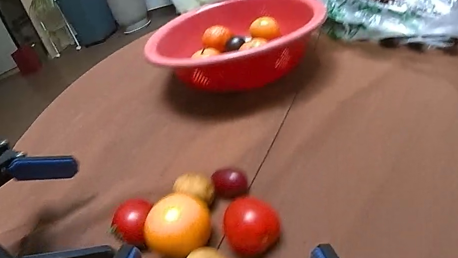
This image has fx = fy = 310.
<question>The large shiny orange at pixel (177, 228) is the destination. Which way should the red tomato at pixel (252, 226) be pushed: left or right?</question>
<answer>left</answer>
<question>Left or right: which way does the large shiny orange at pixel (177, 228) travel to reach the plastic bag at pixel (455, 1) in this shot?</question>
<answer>right</answer>
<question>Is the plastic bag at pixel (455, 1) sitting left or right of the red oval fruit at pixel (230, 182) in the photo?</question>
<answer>right</answer>
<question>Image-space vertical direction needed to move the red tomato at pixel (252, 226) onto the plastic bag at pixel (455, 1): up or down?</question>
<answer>up</answer>
